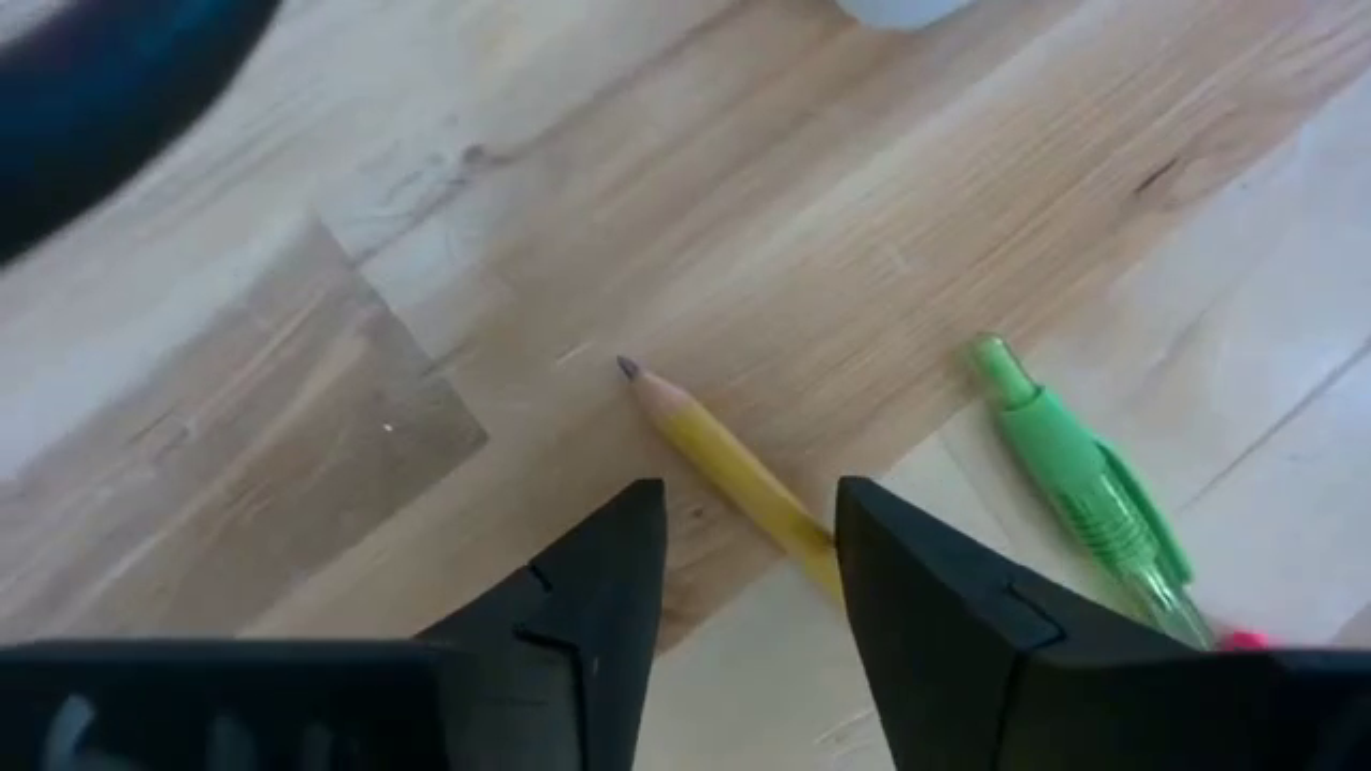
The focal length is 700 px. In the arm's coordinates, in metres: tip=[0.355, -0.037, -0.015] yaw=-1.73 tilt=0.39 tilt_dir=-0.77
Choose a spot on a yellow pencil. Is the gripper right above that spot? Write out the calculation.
Yellow pencil: pixel (718, 463)
Going straight down, the gripper lands at: (754, 513)
Offset right in the image ≈ -0.008 m
Offset up in the image ≈ 0.010 m
Image right, in the arm's axes = (cos(yaw), sin(yaw)) = (cos(-1.73), sin(-1.73)) = (-0.159, -0.987)
Image up, in the arm's axes = (-sin(yaw), cos(yaw)) = (0.987, -0.159)
Move = offset right × image right + offset up × image up = -0.008 × (-0.159, -0.987) + 0.010 × (0.987, -0.159) = (0.011, 0.006) m
Target = tip + move = (0.355, -0.037) + (0.011, 0.006) = (0.366, -0.031) m
Length of the move = √(0.011² + 0.006²) = 0.013 m
Lined up (within 0.02 m)? 0.013 < 0.02, so yes
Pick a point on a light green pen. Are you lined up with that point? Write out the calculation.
Light green pen: pixel (1082, 504)
Going straight down, the gripper lands at: (754, 513)
Offset right in the image ≈ 0.051 m
Offset up in the image ≈ 0.001 m
Image right, in the arm's axes = (cos(yaw), sin(yaw)) = (cos(-1.73), sin(-1.73)) = (-0.159, -0.987)
Image up, in the arm's axes = (-sin(yaw), cos(yaw)) = (0.987, -0.159)
Move = offset right × image right + offset up × image up = 0.051 × (-0.159, -0.987) + 0.001 × (0.987, -0.159) = (-0.007, -0.050) m
Target = tip + move = (0.355, -0.037) + (-0.007, -0.050) = (0.348, -0.087) m
Length of the move = √((-0.007)² + (-0.050)²) = 0.050 m
Lined up (within 0.02 m)? 0.050 ≥ 0.02, so no
